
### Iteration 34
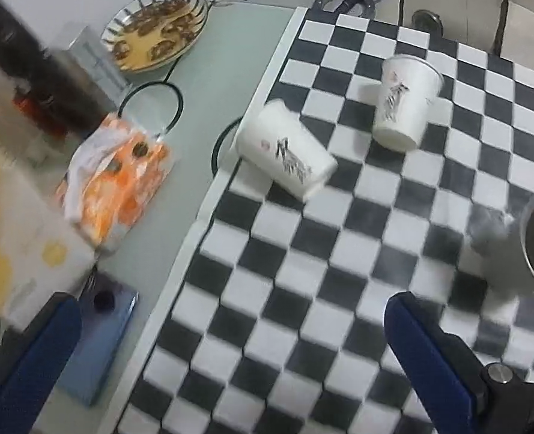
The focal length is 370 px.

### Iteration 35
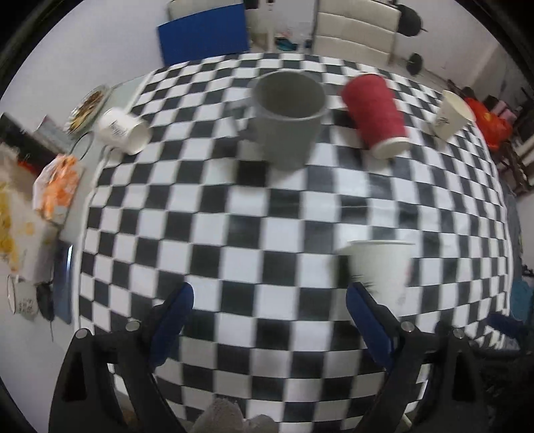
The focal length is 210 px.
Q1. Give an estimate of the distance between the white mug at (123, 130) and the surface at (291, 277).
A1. 0.325 m

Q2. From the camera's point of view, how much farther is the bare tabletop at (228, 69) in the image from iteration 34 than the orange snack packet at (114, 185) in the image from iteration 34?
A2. 0.095 m

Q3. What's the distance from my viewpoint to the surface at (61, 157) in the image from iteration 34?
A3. 0.443 m

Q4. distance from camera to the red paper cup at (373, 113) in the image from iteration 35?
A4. 0.212 m

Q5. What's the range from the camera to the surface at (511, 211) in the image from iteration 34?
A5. 0.357 m

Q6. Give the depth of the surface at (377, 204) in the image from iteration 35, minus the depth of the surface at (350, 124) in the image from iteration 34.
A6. -0.172 m

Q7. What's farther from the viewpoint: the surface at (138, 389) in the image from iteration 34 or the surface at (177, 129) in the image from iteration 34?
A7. the surface at (177, 129) in the image from iteration 34

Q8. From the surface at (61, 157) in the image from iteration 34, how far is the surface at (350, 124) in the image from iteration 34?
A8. 0.380 m

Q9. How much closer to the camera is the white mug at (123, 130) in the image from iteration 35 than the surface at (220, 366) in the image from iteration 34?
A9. 0.126 m

